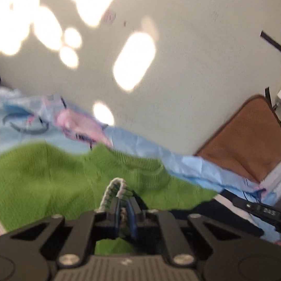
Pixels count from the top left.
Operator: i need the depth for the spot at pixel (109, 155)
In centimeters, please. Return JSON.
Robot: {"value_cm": 27.5}
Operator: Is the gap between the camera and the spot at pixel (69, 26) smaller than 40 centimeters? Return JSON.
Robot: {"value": true}
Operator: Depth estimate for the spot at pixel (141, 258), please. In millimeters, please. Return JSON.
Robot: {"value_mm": 58}
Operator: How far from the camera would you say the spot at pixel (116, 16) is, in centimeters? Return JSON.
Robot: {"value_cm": 30.1}
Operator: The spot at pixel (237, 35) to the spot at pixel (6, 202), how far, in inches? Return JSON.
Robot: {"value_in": 19.4}
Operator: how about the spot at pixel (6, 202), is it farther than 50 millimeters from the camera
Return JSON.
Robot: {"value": true}
